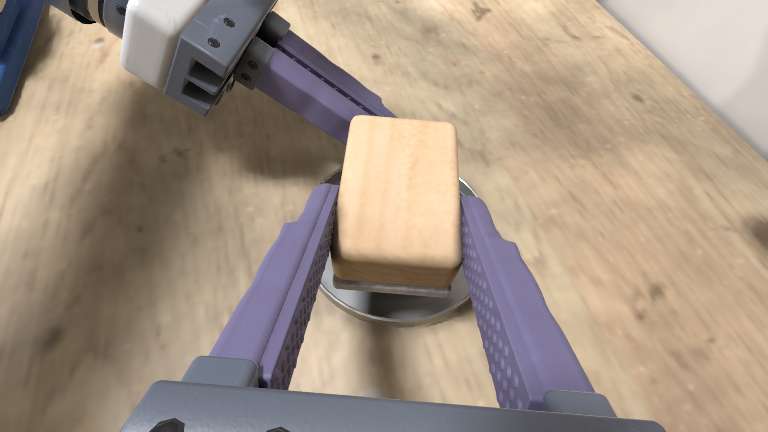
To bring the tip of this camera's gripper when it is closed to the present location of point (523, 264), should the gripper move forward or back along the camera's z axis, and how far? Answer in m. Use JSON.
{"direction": "back", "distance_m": 0.050}

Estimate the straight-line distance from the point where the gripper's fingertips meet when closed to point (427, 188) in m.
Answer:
0.02

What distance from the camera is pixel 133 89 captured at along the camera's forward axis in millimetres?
274

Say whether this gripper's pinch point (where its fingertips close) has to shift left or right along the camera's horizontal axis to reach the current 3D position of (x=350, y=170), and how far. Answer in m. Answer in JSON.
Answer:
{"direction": "left", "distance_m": 0.020}

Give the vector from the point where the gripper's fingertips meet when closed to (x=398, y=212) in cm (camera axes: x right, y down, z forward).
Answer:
(0.0, 0.2, -2.1)

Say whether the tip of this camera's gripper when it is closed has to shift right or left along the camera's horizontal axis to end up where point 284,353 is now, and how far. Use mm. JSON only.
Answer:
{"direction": "left", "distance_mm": 28}

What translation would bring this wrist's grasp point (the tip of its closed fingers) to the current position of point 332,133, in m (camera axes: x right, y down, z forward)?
(-0.034, -0.041, 0.042)

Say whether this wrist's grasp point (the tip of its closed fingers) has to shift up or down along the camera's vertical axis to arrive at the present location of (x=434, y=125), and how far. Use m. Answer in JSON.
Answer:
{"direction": "up", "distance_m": 0.037}

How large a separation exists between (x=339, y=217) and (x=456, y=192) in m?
0.05

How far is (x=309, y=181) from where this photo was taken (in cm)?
23.7

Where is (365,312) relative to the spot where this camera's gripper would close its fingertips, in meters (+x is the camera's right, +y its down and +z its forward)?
(-0.015, 0.052, 0.023)

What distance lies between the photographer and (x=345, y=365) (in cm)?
17.9

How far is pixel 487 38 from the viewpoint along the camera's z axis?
332mm

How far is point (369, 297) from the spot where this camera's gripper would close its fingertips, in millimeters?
55

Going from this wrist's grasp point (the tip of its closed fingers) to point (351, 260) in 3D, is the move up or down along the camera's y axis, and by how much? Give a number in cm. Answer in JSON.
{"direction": "down", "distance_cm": 2.0}

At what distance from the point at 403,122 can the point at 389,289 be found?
0.07 m

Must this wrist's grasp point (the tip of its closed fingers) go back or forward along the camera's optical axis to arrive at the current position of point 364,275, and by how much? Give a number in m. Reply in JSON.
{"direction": "back", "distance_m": 0.018}

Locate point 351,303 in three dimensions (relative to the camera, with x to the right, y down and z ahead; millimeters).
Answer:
(-16, 44, 194)

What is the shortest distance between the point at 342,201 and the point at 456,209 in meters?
0.04

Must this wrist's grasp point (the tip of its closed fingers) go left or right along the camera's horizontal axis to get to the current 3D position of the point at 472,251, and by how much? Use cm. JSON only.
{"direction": "right", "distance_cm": 2.4}
